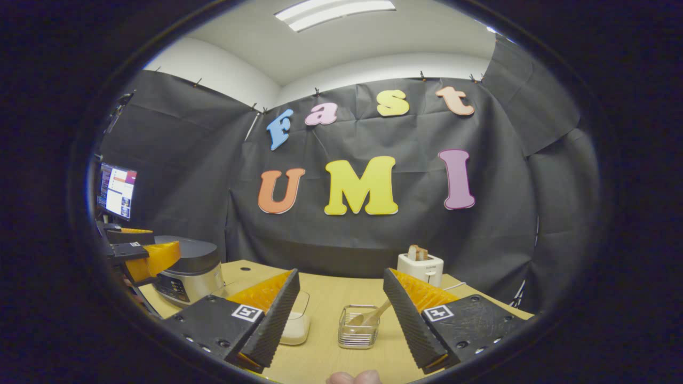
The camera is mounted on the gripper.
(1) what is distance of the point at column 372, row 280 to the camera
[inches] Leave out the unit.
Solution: 29.4
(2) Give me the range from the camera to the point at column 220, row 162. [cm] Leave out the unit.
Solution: 101.2
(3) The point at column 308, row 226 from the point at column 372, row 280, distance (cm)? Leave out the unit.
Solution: 43.6
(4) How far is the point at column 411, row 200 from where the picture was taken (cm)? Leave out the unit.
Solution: 71.1
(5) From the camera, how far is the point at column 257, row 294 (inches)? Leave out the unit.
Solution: 3.6
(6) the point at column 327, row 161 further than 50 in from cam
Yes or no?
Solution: No.
